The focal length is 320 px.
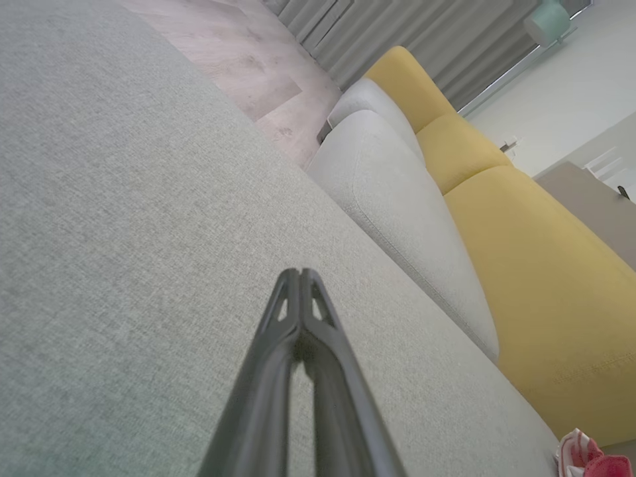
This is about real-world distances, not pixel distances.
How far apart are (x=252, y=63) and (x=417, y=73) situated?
139.5 centimetres

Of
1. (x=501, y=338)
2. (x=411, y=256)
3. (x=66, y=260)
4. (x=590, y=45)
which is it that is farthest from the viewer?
(x=590, y=45)

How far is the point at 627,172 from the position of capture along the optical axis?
1633 mm

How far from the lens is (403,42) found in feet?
10.297

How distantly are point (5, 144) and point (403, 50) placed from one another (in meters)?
2.901

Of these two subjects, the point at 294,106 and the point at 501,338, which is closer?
the point at 501,338

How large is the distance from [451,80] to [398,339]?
3.578m

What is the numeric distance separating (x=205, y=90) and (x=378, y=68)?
2601 millimetres

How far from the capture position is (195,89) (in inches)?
12.24

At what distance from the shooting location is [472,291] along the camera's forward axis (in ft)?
2.516

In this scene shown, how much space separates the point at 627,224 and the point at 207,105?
4.948 ft

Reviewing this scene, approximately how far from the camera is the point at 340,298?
259 millimetres

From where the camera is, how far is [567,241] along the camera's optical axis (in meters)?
0.947

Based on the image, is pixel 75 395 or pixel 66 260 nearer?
pixel 75 395

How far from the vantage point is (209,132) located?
0.893 ft

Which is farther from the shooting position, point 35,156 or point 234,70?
point 234,70

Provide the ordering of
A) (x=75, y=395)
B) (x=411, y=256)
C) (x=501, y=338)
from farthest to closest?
1. (x=501, y=338)
2. (x=411, y=256)
3. (x=75, y=395)

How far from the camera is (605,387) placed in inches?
26.09

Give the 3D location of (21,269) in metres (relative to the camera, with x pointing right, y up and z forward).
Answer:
(-0.114, -0.012, 0.114)

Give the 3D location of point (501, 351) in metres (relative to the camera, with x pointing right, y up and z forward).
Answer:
(0.453, -0.281, 0.811)

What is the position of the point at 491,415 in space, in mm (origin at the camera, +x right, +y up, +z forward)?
(186, -190, 345)

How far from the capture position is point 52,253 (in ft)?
0.411

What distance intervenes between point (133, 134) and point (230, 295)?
0.400 ft
